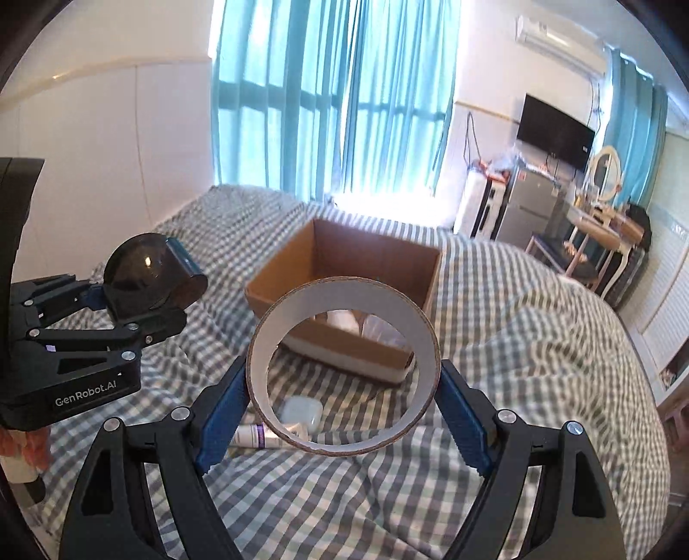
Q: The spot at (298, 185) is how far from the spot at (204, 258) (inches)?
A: 54.4 inches.
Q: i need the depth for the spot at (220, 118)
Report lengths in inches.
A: 34.7 inches.
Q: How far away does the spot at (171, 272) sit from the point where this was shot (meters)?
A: 0.141 meters.
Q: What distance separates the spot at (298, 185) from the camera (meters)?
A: 1.704 meters.
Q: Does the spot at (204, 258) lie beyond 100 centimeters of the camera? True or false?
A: False.
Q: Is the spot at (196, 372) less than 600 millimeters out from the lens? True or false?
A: True.
